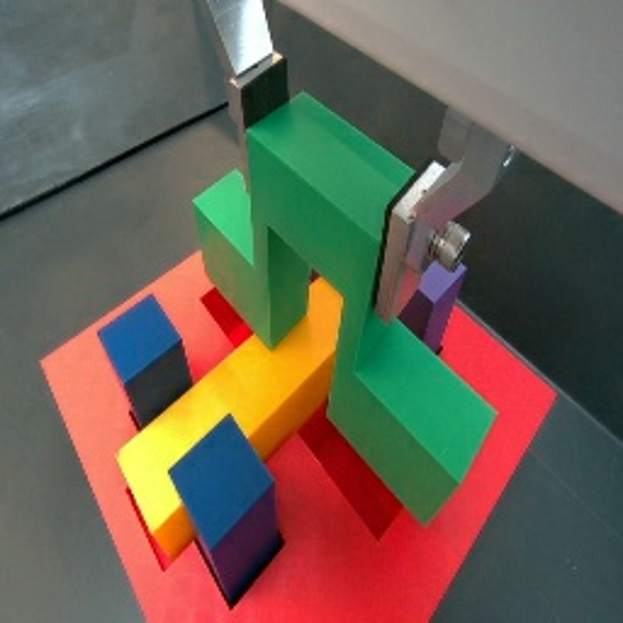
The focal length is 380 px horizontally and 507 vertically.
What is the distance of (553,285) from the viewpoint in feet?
0.92

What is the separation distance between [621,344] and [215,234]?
0.28 meters

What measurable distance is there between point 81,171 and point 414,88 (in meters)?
0.35

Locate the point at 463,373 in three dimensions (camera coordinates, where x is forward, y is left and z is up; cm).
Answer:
(23.8, -10.0, -3.0)

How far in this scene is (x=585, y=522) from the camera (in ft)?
0.81

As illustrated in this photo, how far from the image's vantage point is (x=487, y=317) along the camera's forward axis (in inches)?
12.84

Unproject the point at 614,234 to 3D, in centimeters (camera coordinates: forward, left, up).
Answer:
(24.6, -20.2, 3.7)

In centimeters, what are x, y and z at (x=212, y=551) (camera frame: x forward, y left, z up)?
(13.5, 3.3, -6.4)

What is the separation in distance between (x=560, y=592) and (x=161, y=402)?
9.73 inches

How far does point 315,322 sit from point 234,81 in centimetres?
11.5

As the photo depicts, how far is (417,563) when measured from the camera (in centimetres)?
18.4

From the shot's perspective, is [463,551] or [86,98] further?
[86,98]

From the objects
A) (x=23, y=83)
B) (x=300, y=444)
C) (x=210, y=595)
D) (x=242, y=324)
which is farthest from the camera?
(x=23, y=83)

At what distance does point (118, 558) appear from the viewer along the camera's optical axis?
0.23 m

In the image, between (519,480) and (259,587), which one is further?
(519,480)

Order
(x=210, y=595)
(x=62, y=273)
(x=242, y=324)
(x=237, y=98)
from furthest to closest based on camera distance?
(x=62, y=273) > (x=242, y=324) > (x=210, y=595) > (x=237, y=98)

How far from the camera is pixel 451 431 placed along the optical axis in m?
0.14

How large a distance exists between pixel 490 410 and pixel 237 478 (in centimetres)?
10.0

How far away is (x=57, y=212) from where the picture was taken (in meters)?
0.39

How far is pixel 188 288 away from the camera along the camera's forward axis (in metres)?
0.27

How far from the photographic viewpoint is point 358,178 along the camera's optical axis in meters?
0.12

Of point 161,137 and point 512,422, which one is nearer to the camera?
point 512,422
